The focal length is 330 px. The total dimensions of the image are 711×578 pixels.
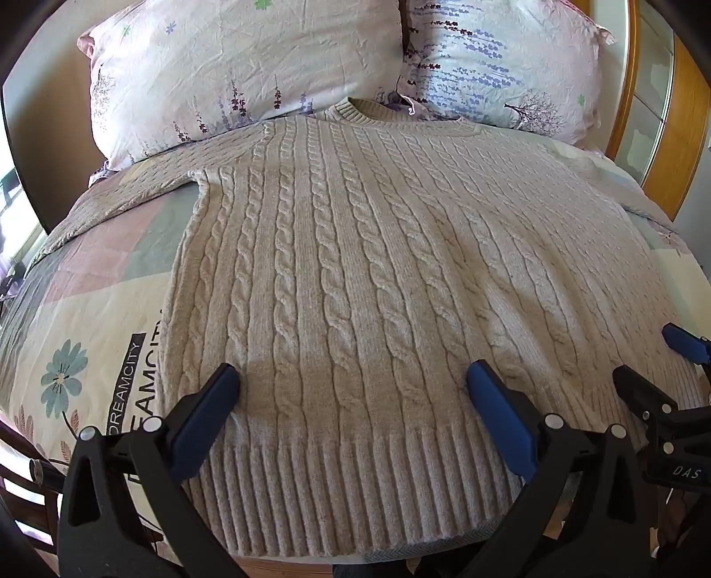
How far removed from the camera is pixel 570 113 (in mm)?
351

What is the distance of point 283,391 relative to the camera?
0.114 meters

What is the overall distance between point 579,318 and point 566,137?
0.466m

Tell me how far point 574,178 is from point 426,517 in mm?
421

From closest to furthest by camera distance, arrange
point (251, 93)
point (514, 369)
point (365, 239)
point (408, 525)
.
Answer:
1. point (408, 525)
2. point (514, 369)
3. point (365, 239)
4. point (251, 93)

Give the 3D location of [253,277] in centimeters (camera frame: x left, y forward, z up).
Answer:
(5.3, 15.0, 1.8)

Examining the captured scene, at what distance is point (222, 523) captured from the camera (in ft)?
0.274

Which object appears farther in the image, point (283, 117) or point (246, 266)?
point (283, 117)

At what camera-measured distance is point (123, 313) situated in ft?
0.525

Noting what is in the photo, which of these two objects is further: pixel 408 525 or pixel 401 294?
pixel 401 294

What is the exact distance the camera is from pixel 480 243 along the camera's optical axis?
0.641ft

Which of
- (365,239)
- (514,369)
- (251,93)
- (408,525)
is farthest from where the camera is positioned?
(251,93)

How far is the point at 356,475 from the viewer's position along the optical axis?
98mm

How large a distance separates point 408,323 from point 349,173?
0.570ft

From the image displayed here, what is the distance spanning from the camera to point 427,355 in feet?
0.411

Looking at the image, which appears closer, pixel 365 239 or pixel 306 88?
pixel 365 239

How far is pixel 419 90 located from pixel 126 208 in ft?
1.411

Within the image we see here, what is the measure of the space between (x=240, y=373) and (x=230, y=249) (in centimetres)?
8.1

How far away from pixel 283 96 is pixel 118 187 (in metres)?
0.256

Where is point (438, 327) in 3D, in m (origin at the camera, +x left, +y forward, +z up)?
(-0.037, 0.135, -0.007)

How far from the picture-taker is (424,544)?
0.087 meters

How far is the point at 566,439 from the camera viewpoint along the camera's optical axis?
6.2cm

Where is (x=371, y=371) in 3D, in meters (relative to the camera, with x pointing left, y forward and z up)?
(-0.006, 0.121, -0.024)
